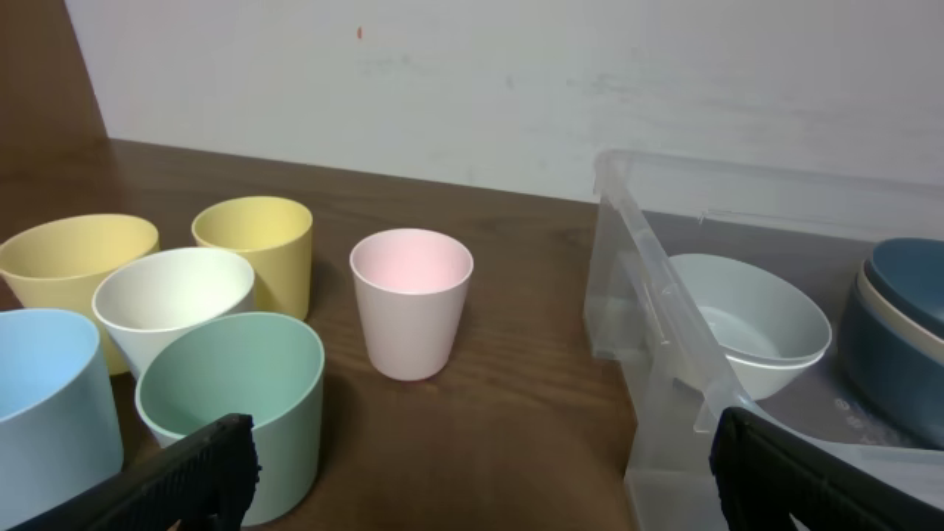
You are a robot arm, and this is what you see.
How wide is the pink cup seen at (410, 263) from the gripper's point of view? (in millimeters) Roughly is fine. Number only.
68
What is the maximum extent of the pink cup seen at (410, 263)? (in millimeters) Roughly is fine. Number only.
101
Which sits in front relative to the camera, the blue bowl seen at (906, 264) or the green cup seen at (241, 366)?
green cup
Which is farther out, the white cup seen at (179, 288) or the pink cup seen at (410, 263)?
pink cup
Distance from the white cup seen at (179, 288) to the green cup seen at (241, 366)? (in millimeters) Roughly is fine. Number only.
78
